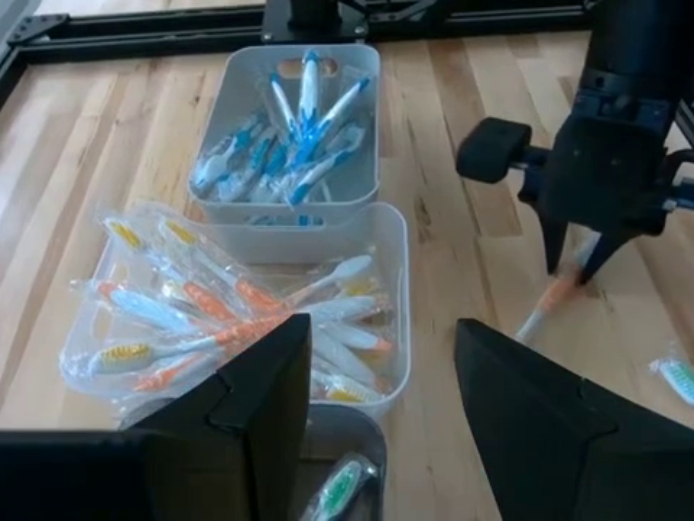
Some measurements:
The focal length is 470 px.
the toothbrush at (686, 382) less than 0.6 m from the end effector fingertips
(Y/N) Y.
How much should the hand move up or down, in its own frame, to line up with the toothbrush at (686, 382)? 0.128 m down.
